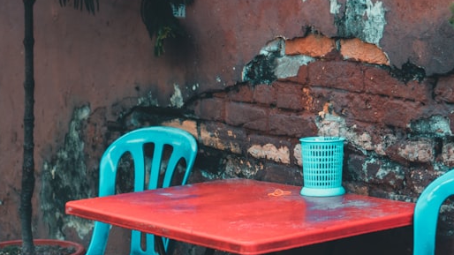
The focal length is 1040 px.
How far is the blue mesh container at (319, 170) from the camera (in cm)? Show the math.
Endpoints: (321, 136), (321, 197)
Actual size: about 21.3 cm
Size in pixels = 197 - 136 = 61 px
Depth = focal length * actual size / size in pixels = 1040 * 21.3 / 61 = 363.1 cm
